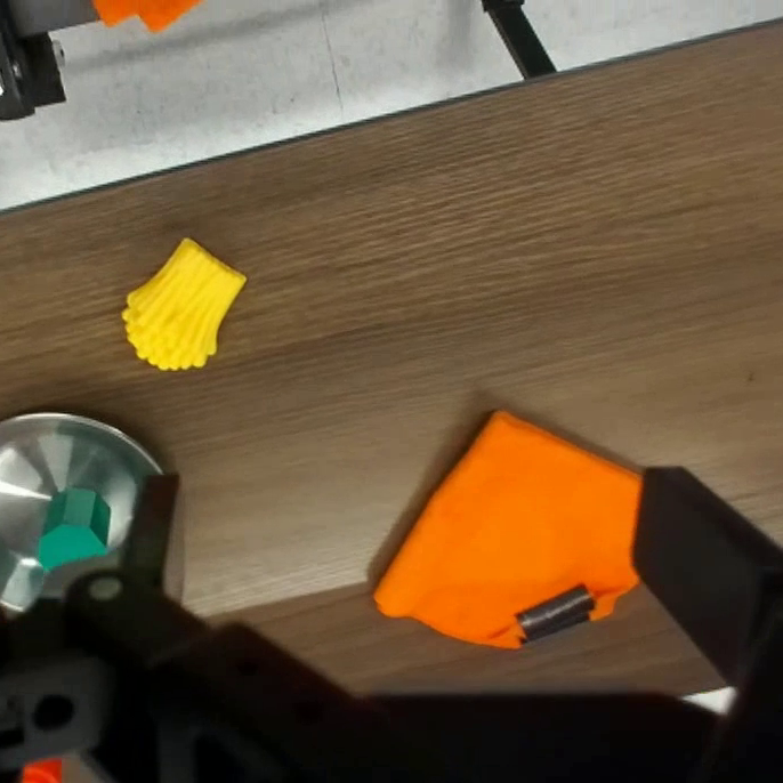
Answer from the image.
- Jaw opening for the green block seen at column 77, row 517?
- 35 millimeters
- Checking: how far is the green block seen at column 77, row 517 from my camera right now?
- 473 millimeters
